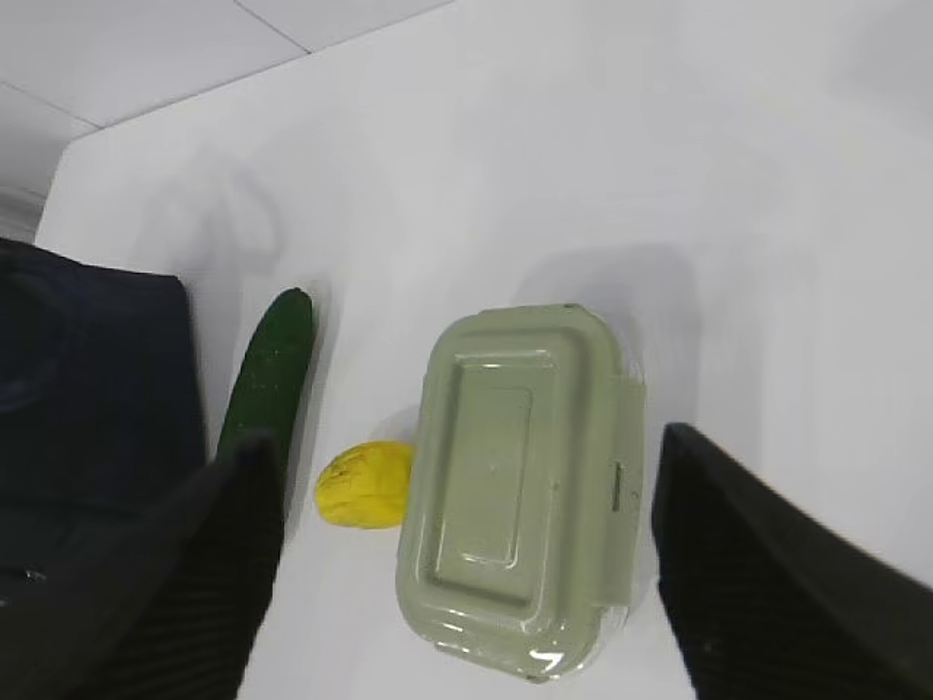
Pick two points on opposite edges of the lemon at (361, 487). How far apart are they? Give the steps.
Physical size: about 4.5 cm
Opposite edges: (356, 527), (368, 444)
Apparent size = sqrt((368 - 356)^2 + (527 - 444)^2) = 84 px
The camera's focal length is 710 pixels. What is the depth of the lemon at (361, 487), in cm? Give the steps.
Distance from the camera = focal length * physical size / apparent size = 710 * 4.5 / 84 = 38.0 cm
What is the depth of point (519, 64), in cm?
44.6
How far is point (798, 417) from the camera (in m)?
0.285
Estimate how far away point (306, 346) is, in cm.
47.8
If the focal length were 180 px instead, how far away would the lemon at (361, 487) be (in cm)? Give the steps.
Distance from the camera = focal length * physical size / apparent size = 180 * 4.5 / 84 = 9.6 cm
